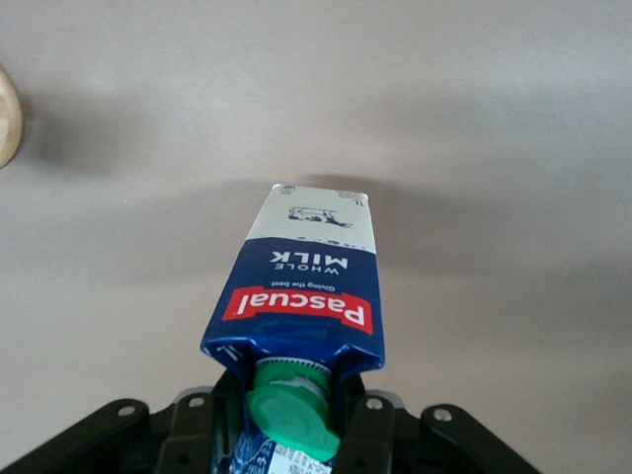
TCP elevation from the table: 236 mm
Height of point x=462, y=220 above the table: 0 mm
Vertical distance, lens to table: 371 mm
